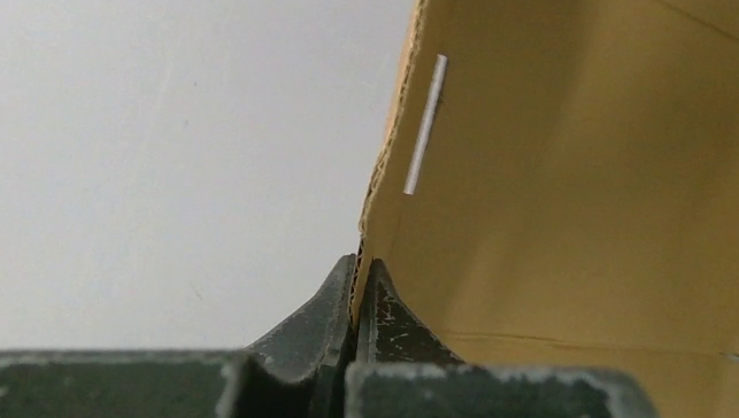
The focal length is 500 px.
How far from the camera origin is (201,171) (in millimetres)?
487

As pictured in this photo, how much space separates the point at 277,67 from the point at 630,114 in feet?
1.112

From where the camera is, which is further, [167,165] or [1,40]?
[167,165]

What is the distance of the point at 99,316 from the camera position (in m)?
0.498

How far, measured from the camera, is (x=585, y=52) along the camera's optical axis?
0.221 m

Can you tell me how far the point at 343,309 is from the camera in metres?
0.100

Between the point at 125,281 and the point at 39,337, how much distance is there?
0.091 m

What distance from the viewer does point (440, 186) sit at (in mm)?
211

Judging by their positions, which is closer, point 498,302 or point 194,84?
point 498,302

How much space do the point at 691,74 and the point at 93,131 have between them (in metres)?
0.439

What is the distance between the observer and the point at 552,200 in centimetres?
23.3

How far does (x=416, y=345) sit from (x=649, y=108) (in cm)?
21.5

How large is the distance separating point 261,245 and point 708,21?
446mm

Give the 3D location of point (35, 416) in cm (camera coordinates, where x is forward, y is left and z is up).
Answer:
(3.2, 2.2, -1.3)

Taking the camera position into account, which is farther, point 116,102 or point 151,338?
point 151,338

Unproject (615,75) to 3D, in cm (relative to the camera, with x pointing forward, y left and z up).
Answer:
(22.8, -11.5, 6.3)

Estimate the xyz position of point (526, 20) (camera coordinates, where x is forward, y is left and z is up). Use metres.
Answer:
(0.211, -0.068, 0.081)

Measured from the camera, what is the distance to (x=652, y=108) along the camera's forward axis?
238 millimetres

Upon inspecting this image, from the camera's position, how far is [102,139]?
1.428 feet

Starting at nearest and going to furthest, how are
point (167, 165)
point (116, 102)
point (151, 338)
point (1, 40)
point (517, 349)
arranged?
point (517, 349), point (1, 40), point (116, 102), point (167, 165), point (151, 338)

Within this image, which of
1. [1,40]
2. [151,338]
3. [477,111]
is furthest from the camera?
[151,338]

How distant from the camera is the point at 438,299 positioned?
0.710 feet

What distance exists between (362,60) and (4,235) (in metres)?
0.365
